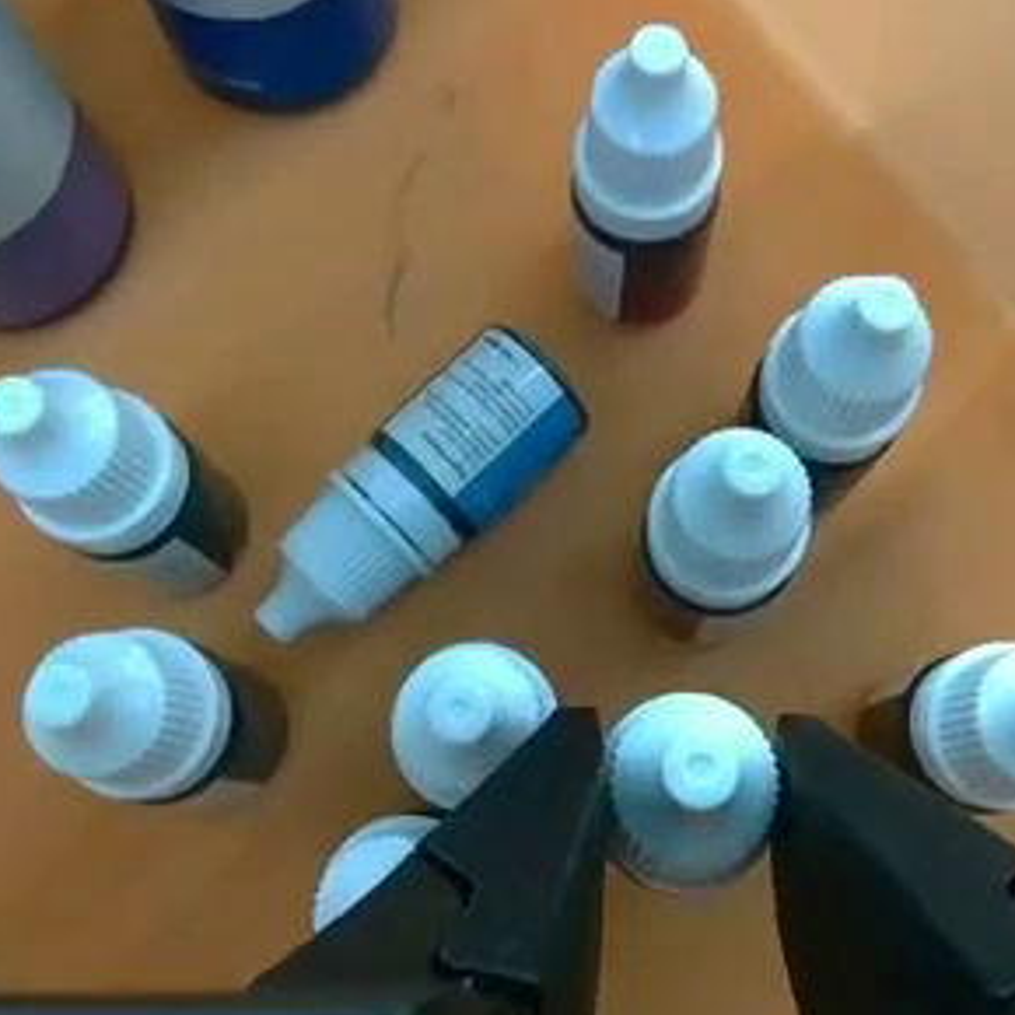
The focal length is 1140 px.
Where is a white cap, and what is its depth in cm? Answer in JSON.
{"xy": [691, 757], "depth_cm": 9.4}
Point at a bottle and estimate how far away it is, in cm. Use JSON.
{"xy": [491, 425], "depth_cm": 13.9}
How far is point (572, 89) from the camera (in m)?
0.170
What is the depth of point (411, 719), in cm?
11.1
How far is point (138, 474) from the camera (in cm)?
12.1
